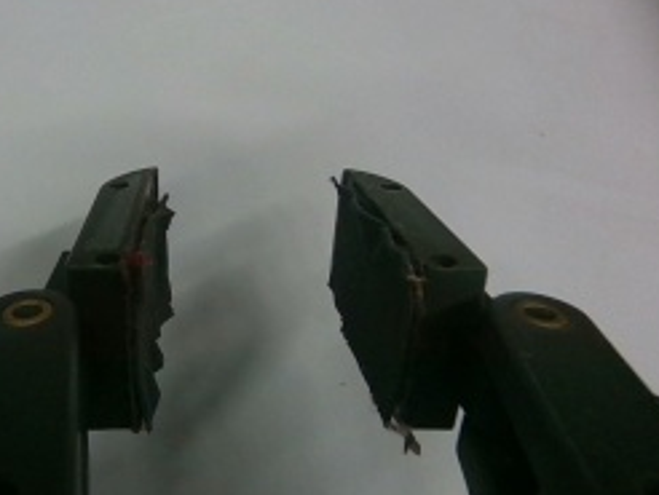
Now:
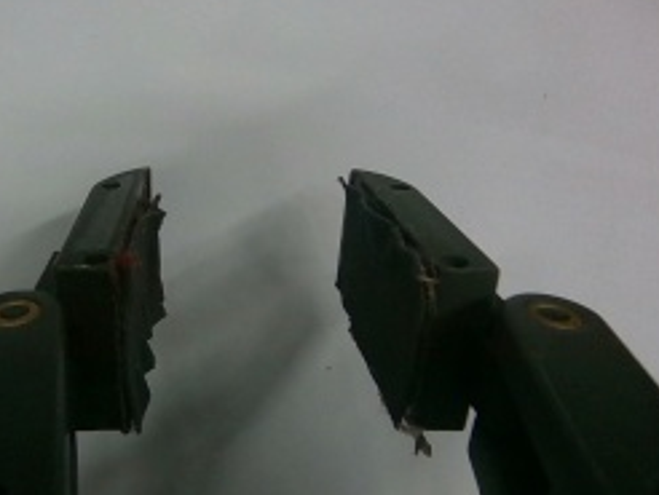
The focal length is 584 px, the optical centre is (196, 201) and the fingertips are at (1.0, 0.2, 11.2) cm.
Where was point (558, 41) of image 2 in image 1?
[555, 84]
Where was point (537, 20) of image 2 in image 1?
[535, 64]
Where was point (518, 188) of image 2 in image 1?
[515, 219]
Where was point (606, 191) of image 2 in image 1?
[601, 224]
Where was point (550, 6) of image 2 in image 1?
[548, 52]
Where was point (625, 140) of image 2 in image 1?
[619, 178]
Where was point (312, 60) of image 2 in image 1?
[312, 93]
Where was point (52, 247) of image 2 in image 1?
[55, 252]
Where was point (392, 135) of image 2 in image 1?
[391, 165]
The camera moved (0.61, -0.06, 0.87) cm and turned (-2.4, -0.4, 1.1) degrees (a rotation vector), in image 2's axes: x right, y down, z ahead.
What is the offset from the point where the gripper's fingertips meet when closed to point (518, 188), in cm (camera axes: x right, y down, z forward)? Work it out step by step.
Same point in image 1: (515, 219)
Lens distortion: small
Without the rotation = (515, 219) rotated by (2.4, 0.4, -1.1) degrees = (520, 188)
Shift in x = 520 - 518 = 2 px, too small to triangulate
Depth ≈ 13.1 cm
Right of the camera = (x - centre x) * depth / focal length = (518 - 196) * 13.1 / 584 = 7.2 cm
Down from the camera = (y - centre y) * depth / focal length = (188 - 201) * 13.1 / 584 = -0.3 cm
Offset = (right, down, depth) - fingertips = (7.2, -0.3, 13.1) - (1.0, 0.2, 11.2) = (6.2, -0.5, 1.9) cm
Between the fingers? no
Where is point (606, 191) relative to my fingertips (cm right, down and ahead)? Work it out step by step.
Same point in image 1: (601, 224)
Lens distortion: small
Without the rotation = (601, 224) rotated by (2.4, 0.4, -1.1) degrees = (607, 192)
Shift in x = 607 - 606 = 1 px, too small to triangulate
Depth ≈ 13.2 cm
Right of the camera = (x - centre x) * depth / focal length = (606 - 196) * 13.2 / 584 = 9.3 cm
Down from the camera = (y - centre y) * depth / focal length = (191 - 201) * 13.2 / 584 = -0.2 cm
Offset = (right, down, depth) - fingertips = (9.3, -0.2, 13.2) - (1.0, 0.2, 11.2) = (8.3, -0.4, 2.0) cm
Between the fingers? no
